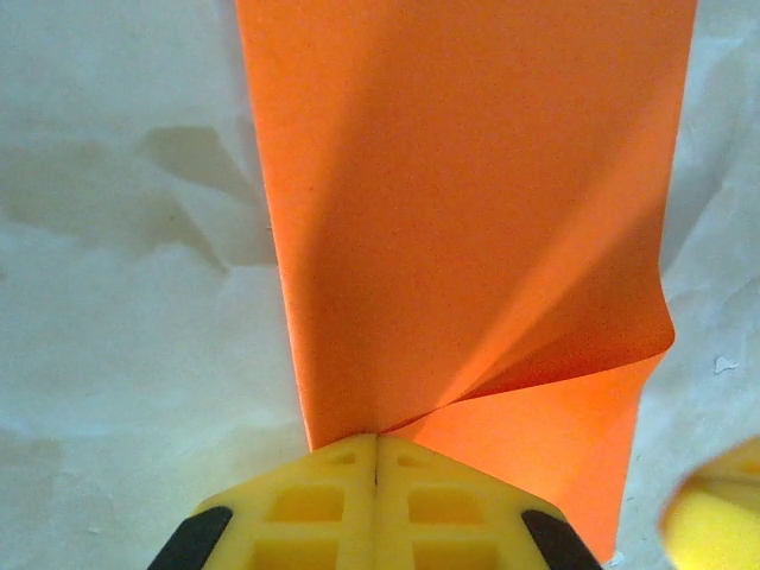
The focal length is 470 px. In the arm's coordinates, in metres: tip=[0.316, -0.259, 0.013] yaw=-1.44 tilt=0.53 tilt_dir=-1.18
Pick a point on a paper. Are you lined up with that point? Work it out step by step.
Paper: pixel (475, 178)
Spot straight below the gripper: (374, 457)
Offset right in the picture ≈ 0.019 m
Offset up in the picture ≈ 0.054 m
Picture right, in the arm's axes = (cos(yaw), sin(yaw)) = (cos(-1.44), sin(-1.44)) = (0.130, -0.991)
Picture up, in the arm's axes = (-sin(yaw), cos(yaw)) = (0.991, 0.130)
Move = offset right × picture right + offset up × picture up = 0.019 × (0.130, -0.991) + 0.054 × (0.991, 0.130) = (0.056, -0.012) m
New position = tip + move = (0.316, -0.259) + (0.056, -0.012) = (0.372, -0.271) m
Length of the move = √(0.056² + (-0.012)²) = 0.057 m
Lined up (within 0.02 m)? 0.057 ≥ 0.02, so no
